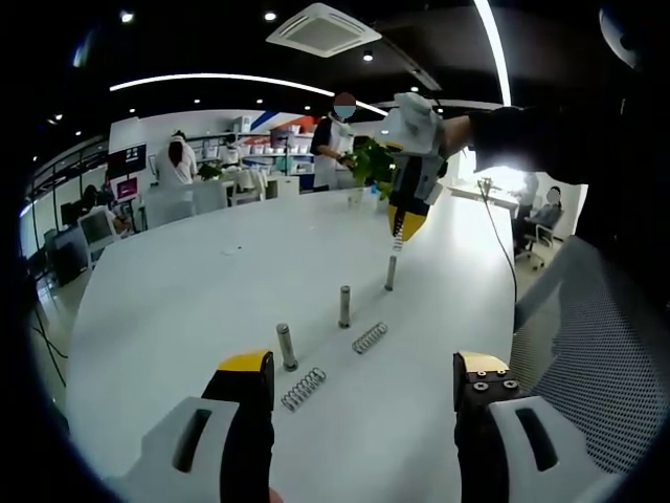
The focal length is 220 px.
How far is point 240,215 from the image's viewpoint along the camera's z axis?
82.7 cm

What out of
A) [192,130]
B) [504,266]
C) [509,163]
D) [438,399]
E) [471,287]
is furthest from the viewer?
[192,130]

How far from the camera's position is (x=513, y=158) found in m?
0.236

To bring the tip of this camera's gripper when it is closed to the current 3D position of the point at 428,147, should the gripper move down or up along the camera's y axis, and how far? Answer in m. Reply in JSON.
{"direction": "up", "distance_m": 0.192}

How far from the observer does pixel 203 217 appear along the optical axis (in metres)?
0.817

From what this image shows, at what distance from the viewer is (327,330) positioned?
0.273 metres

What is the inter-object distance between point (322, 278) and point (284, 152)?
3471 millimetres

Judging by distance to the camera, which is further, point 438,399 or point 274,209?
point 274,209

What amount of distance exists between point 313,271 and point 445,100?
4432 millimetres

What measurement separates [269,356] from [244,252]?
458mm

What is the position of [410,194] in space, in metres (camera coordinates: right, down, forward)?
(0.083, -0.092, 0.301)

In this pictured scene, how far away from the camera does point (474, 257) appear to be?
530 millimetres

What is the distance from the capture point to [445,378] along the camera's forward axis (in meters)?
0.203

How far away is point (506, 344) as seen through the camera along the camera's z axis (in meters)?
0.240

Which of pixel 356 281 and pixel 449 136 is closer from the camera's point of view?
pixel 449 136

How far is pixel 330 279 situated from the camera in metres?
0.398

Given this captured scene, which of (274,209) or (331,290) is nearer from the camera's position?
(331,290)

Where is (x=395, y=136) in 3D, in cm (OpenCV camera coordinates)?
(4.9, -14.1, 22.7)

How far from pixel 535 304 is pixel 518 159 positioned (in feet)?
0.737

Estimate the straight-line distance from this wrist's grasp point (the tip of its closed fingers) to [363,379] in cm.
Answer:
11.4

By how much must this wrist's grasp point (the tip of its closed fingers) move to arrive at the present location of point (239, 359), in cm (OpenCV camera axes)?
(-5.9, -0.9, -2.7)

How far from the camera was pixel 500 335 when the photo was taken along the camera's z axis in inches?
10.14

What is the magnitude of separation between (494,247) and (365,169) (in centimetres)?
53.6

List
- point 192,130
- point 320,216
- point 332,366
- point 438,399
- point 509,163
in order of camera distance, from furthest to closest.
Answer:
point 192,130
point 320,216
point 509,163
point 332,366
point 438,399

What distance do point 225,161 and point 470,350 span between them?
140.19 inches

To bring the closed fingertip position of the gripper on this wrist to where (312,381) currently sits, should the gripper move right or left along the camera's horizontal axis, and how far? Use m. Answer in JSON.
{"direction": "left", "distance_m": 0.045}

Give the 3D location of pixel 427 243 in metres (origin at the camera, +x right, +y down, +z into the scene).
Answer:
(0.212, -0.041, 0.603)
